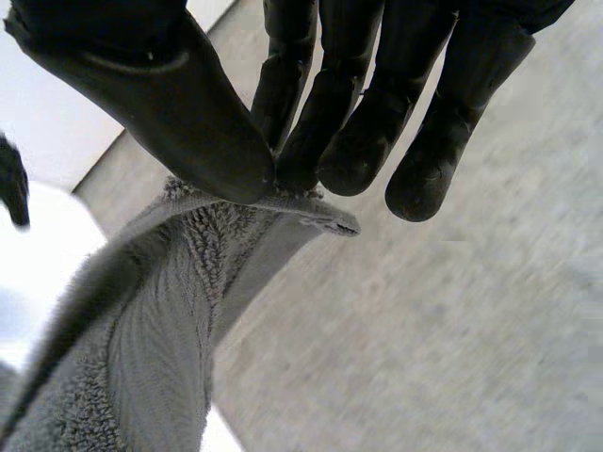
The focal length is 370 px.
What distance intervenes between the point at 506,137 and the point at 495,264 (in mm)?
203

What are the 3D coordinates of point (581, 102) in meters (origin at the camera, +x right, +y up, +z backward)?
(0.430, 0.183, -0.558)

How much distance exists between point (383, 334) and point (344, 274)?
0.12 metres

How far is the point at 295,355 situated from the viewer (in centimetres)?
63.3

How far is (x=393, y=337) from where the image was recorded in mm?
583

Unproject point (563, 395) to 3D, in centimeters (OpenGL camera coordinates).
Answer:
(35.4, -23.0, -49.0)

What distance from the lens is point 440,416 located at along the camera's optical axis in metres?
0.54

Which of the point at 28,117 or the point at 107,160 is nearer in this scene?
the point at 28,117

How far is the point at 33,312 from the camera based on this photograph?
536 mm

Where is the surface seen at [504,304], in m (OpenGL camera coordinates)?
(0.301, -0.119, -0.538)

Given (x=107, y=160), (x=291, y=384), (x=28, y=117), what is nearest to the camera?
(x=291, y=384)

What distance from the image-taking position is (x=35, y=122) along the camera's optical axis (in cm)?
75.6

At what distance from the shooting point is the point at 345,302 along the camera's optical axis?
2.043 ft

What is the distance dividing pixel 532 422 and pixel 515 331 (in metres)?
0.12

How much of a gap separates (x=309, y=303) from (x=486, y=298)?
0.28m

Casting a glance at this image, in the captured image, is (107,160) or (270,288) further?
(107,160)

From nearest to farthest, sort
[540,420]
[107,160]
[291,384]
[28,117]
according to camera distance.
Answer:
1. [540,420]
2. [291,384]
3. [28,117]
4. [107,160]

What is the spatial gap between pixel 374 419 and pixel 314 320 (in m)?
0.18

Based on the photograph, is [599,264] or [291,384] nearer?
[599,264]

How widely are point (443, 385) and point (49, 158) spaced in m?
0.90

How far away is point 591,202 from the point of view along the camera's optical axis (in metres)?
0.53

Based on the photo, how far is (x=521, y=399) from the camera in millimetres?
505

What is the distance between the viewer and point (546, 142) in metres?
0.56
